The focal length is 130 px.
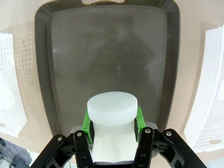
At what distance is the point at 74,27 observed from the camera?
230 millimetres

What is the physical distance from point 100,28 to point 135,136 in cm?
20.0

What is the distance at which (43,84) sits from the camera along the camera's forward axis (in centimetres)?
25.4

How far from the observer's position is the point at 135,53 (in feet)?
0.787

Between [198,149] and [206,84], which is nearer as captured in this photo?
[206,84]

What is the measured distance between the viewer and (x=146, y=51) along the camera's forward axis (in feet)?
0.775

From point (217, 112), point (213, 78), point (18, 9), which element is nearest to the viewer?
point (213, 78)

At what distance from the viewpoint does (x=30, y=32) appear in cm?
23.9

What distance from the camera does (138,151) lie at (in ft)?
0.271

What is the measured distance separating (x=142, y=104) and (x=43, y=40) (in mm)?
261

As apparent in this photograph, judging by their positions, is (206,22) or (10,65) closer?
(206,22)

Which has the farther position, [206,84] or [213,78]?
[206,84]

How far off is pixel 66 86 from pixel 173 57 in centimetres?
23.8

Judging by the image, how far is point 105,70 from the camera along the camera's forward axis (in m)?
0.257

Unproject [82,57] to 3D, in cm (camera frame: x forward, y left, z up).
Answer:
(25.1, 6.2, 6.1)

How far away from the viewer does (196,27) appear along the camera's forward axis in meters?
0.207

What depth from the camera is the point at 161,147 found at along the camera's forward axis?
9.7 cm

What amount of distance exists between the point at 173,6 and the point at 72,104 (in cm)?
29.9

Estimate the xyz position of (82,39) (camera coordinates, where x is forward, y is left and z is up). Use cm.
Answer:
(23.7, 6.1, 9.7)

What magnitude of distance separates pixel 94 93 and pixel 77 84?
0.042 meters

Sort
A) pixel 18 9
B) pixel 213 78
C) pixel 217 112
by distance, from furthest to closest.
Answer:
pixel 217 112 → pixel 18 9 → pixel 213 78

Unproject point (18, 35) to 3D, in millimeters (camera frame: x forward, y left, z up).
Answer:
(242, 241, 132)

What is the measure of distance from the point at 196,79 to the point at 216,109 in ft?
0.426
